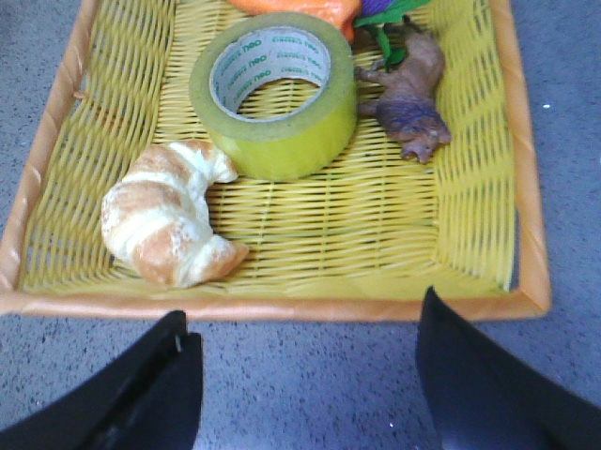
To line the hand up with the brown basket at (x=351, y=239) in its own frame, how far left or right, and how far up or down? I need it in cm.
right: 3.1 cm and down: 5.1 cm
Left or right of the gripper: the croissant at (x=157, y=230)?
left
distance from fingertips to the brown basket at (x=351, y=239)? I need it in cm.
19.1 cm
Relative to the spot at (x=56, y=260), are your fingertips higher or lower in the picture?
lower
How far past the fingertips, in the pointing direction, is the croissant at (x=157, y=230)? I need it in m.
0.140 m
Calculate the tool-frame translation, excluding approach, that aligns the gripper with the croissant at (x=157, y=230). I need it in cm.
left: 8.2 cm and down: 2.8 cm
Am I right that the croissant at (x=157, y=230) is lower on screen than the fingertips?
no
